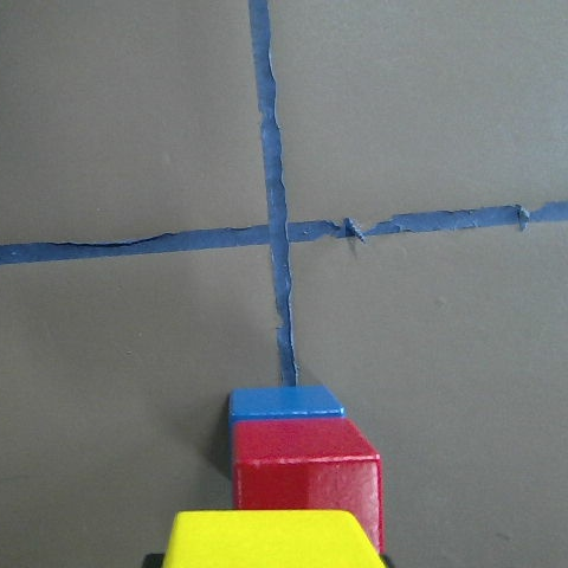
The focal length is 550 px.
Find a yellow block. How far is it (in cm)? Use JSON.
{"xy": [208, 539], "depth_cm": 13.4}
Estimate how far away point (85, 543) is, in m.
0.283
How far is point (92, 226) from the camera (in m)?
0.279
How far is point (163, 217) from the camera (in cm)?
28.0
